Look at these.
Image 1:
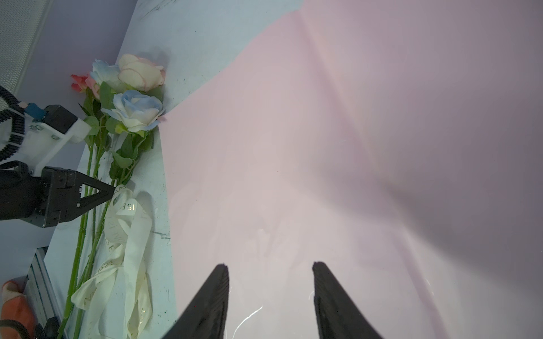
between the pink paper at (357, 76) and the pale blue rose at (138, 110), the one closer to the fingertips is the pink paper.
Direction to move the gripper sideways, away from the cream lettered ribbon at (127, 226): right.
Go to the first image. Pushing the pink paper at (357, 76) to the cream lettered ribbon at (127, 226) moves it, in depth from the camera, farther
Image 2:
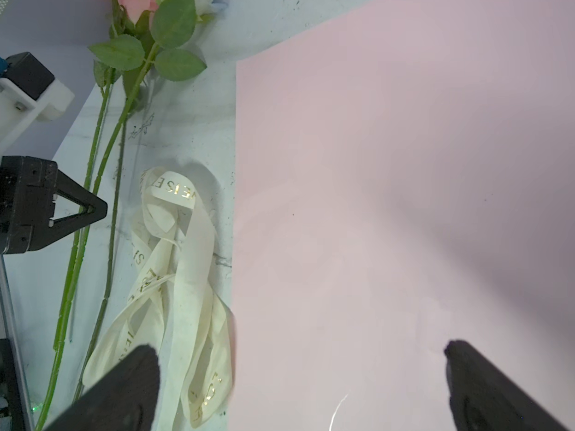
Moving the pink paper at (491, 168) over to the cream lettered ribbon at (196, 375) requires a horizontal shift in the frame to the left.
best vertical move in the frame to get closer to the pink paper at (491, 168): up
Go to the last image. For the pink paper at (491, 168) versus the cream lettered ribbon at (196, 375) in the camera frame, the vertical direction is up.
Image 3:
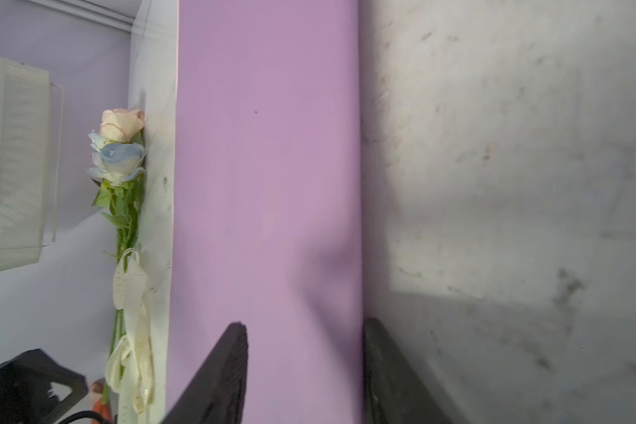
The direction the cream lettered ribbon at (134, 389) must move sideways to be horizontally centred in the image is right.
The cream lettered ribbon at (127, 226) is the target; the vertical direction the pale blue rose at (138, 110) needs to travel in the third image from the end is down.
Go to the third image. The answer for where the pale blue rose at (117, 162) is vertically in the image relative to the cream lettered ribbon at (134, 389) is up.
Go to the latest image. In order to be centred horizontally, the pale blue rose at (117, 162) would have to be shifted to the right.
